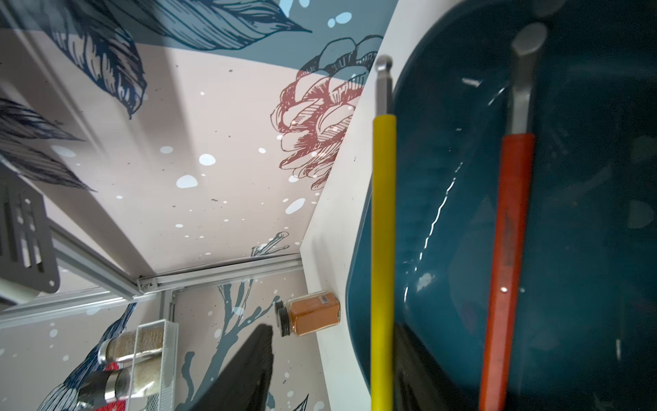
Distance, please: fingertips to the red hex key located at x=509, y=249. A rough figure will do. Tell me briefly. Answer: Around 11 cm to the red hex key.
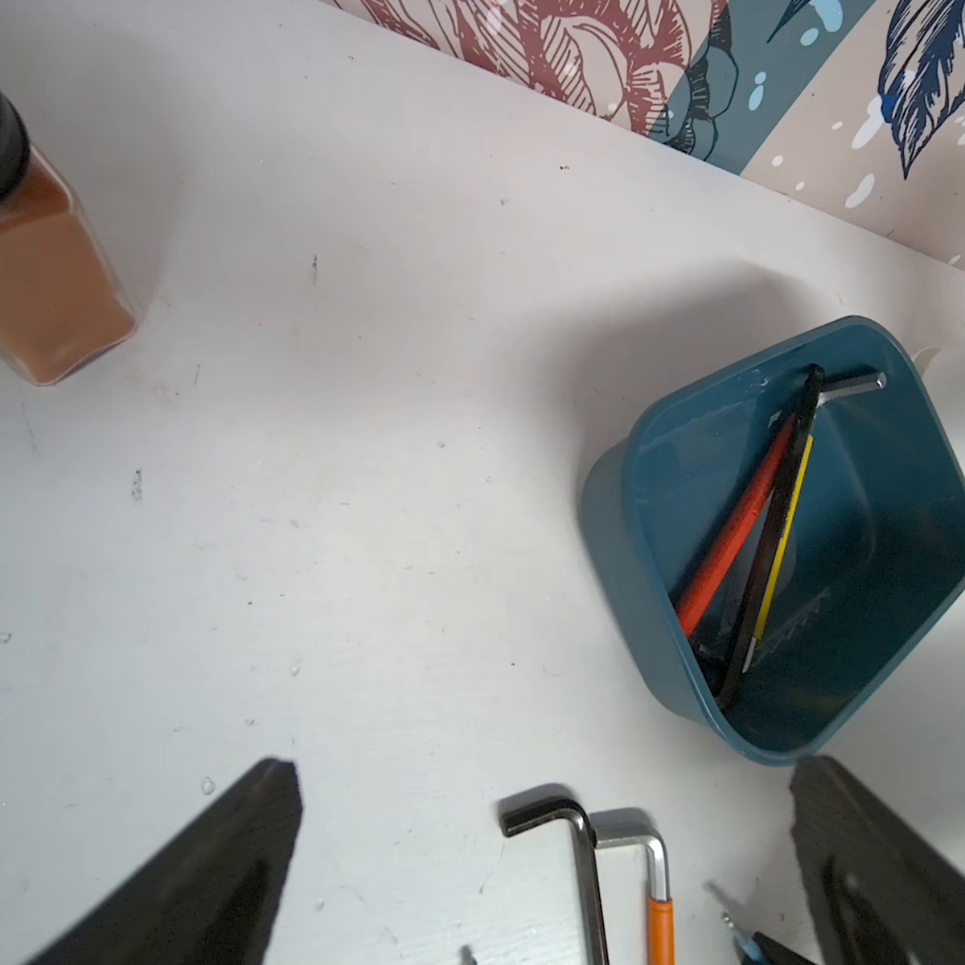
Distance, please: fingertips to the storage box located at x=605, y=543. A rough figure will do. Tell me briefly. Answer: Around 17 cm to the storage box located at x=605, y=543.
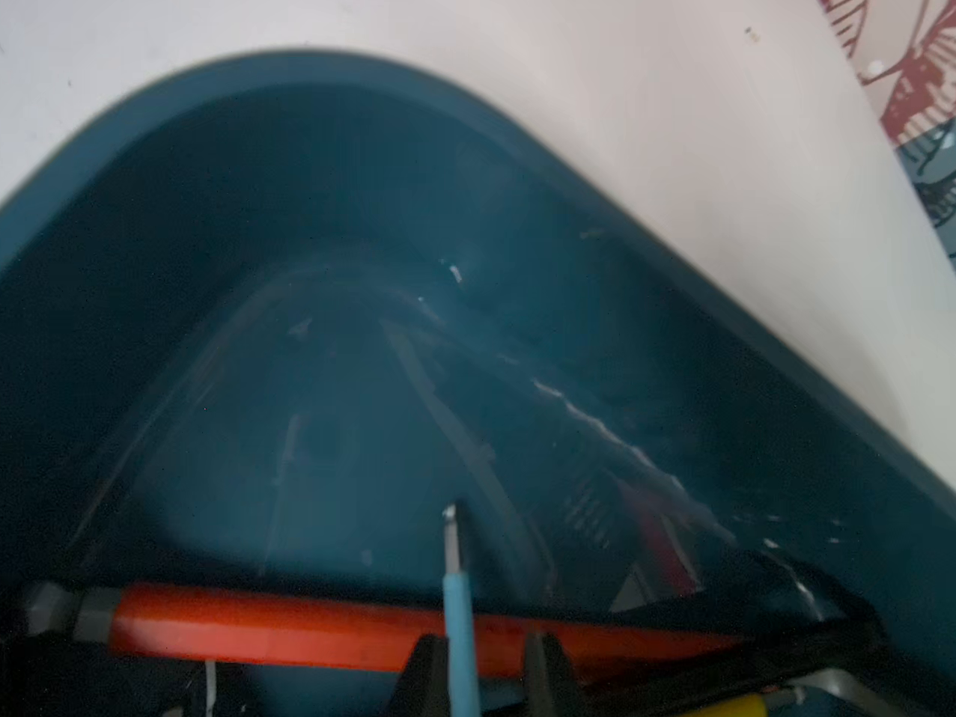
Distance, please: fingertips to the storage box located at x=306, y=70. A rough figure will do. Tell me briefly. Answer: Around 10 cm to the storage box located at x=306, y=70.
